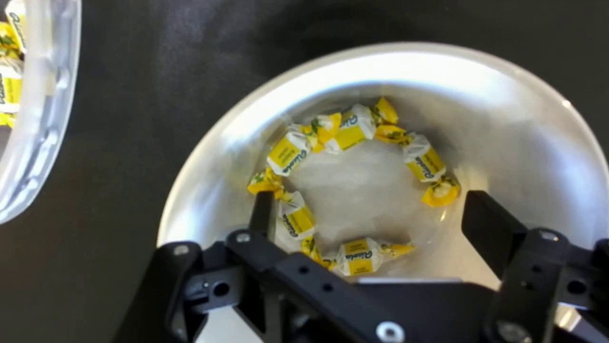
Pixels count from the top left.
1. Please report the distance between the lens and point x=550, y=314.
0.073 metres
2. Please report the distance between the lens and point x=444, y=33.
0.170 metres
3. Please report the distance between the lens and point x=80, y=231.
0.208 metres
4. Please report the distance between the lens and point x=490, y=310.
0.075 metres
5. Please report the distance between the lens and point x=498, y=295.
0.079 metres
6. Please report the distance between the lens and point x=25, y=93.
0.121 metres
